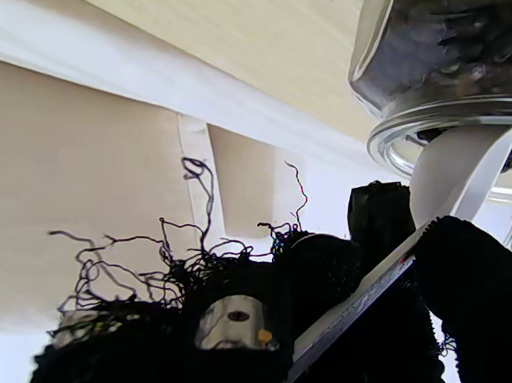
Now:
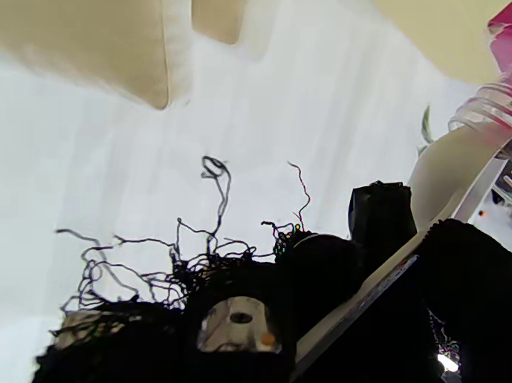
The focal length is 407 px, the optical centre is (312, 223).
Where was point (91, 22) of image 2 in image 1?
[127, 259]
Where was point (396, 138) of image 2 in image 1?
hidden
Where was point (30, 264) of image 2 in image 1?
out of view
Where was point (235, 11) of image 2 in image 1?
[265, 204]
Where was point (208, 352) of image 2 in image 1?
on the gripper
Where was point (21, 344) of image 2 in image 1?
out of view
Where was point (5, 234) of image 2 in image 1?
out of view
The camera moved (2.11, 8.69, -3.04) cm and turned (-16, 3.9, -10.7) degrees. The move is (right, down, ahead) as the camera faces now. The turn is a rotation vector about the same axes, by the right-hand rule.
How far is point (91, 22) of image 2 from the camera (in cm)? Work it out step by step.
In image 1: (127, 259)
Lens distortion: small
Corrected for the turn = (127, 259) rotated by (16, -3.9, 10.7) degrees = (94, 104)
Disparity in y = 104 - 22 = 82 px
Pixels from centre = 104 - 223 = -119 px
Depth = (focal length × move down - pixels from centre × move ahead) / disparity = (407 × 8.69 - (-119) × (-3.04)) / 82 = (3536.83 - 361.76) / 82 = 3175.07 / 82 = 38.7 cm
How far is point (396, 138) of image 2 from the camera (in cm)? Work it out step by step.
In image 1: hidden, so can't triangulate
Depth by eye ≈ 82.8 cm
